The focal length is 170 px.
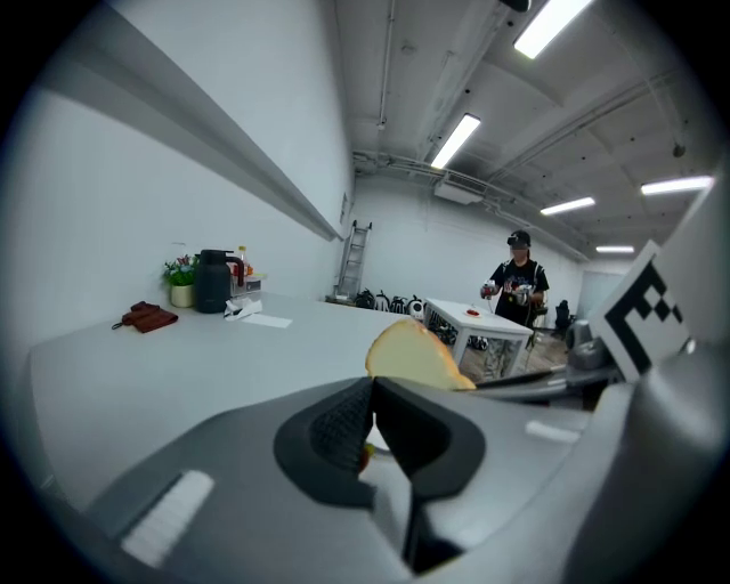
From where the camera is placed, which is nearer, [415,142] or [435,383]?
[435,383]

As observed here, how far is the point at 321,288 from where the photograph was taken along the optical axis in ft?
8.34

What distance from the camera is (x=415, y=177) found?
124.88 inches

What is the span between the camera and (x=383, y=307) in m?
2.99

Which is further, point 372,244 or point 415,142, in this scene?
point 372,244

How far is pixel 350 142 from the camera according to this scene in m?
2.16

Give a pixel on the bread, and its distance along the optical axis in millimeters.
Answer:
(412, 356), 171 millimeters

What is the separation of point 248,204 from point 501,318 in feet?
6.16

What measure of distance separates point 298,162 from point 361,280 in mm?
2568

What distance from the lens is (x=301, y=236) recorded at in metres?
1.61

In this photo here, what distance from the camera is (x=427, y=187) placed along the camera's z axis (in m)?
3.28

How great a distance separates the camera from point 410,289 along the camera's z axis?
3467 mm

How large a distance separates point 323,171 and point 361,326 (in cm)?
159.5

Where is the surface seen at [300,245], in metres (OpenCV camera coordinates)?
(-0.666, -0.467, 1.622)

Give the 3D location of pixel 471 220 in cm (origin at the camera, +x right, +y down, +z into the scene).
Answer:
(234.0, -161.6, 336.2)

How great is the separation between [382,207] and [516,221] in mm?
3219

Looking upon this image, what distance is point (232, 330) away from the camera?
40.2cm

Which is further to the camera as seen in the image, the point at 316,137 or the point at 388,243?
the point at 388,243
